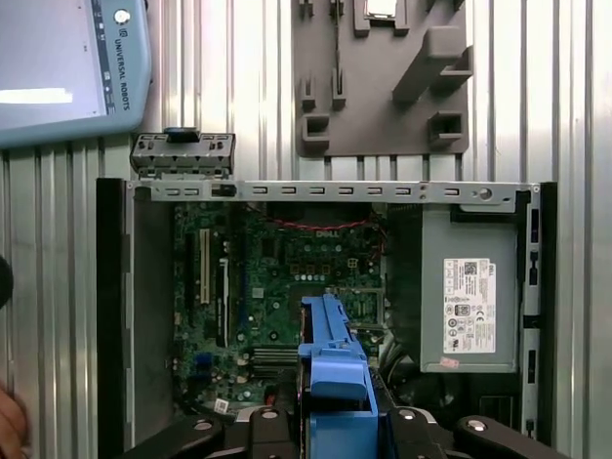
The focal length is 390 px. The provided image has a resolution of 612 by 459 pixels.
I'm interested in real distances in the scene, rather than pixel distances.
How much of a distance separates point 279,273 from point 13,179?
34.8 centimetres

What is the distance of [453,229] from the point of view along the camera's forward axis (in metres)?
0.311

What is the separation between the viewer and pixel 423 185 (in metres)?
0.296

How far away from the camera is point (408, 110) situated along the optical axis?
460mm

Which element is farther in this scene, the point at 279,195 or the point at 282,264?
the point at 282,264

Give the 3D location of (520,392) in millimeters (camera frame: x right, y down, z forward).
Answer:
(172, 130, 304)

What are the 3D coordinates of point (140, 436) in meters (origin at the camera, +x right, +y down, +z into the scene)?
(-0.141, 0.175, 0.323)

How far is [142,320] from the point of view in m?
0.331

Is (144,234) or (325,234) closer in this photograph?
(144,234)

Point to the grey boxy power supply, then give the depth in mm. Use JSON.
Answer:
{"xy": [469, 286], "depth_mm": 311}

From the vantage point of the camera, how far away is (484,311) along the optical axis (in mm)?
311

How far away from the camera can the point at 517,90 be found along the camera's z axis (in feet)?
1.528

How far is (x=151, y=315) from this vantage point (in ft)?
1.204

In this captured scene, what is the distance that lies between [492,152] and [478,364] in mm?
270

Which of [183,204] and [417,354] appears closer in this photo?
[417,354]

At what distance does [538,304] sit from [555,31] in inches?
14.29

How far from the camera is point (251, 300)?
453 mm

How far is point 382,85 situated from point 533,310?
0.296 meters
